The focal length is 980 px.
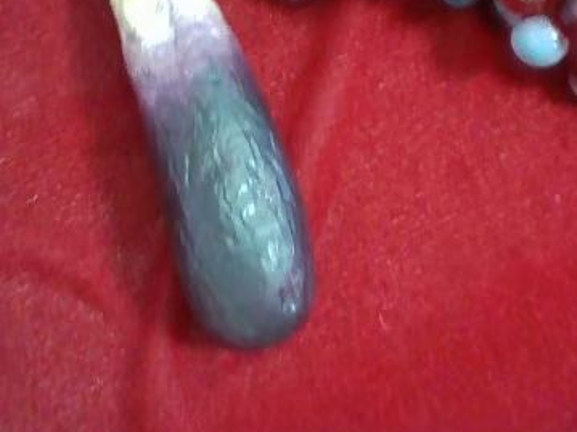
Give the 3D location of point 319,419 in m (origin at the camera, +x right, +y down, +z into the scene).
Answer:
(0.010, 0.068, 0.333)

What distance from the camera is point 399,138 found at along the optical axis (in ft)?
1.120

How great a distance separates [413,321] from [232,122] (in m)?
0.098

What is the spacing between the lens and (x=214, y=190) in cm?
29.3

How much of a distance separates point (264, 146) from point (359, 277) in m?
0.066

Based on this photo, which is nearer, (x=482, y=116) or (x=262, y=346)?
(x=262, y=346)

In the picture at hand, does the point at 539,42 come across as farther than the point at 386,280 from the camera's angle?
No

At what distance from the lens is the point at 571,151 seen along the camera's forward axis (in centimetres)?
34.8

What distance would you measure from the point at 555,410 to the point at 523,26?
0.439ft

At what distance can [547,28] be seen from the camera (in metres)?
0.310

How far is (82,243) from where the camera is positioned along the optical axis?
0.328 metres

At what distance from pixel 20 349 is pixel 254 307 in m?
0.082

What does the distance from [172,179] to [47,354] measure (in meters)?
0.075

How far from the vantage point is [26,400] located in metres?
0.324

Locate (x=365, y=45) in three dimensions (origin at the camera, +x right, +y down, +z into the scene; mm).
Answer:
(27, -60, 341)

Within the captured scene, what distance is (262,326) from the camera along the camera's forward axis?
301mm

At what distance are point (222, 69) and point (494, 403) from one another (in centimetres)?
14.9

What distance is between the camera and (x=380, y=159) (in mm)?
340

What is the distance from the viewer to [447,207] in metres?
0.342

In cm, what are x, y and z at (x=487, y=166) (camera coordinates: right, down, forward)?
(7.1, -1.8, 34.4)

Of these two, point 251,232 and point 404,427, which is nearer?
point 251,232
